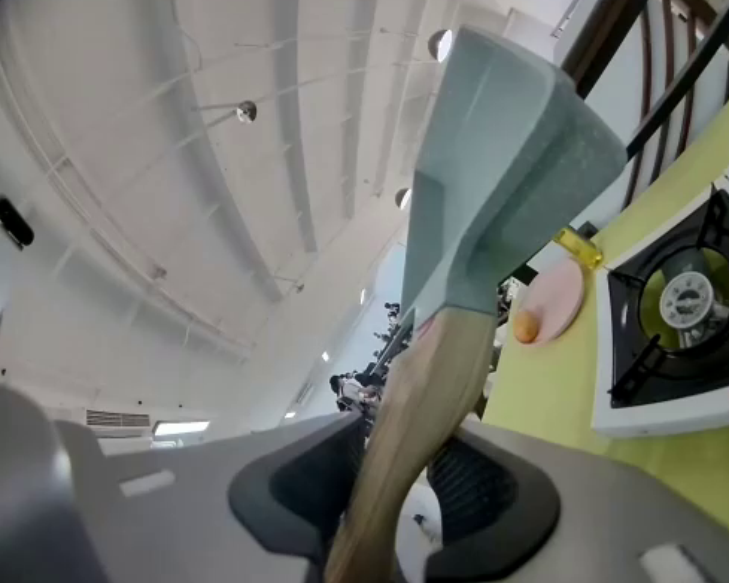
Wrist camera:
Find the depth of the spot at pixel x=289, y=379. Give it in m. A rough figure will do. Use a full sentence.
From where the picture was taken, the spot at pixel x=289, y=379 is about 4.1m away.
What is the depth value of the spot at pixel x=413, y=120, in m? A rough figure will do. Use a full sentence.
The spot at pixel x=413, y=120 appears at a camera distance of 5.3m.
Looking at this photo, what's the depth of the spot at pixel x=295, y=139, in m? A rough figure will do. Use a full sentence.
The photo places the spot at pixel x=295, y=139 at a depth of 3.1m.
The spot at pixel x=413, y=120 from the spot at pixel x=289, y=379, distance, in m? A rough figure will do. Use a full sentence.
The spot at pixel x=289, y=379 lies at a distance from the spot at pixel x=413, y=120 of about 7.1m.
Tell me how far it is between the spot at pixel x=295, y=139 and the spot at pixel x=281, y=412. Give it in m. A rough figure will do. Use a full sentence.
The estimated distance from the spot at pixel x=281, y=412 to the spot at pixel x=295, y=139 is 4.7m.
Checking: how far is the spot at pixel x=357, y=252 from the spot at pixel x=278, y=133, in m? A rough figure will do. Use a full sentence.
Measured in 3D, the distance from the spot at pixel x=357, y=252 to the spot at pixel x=278, y=133 is 3.0m.
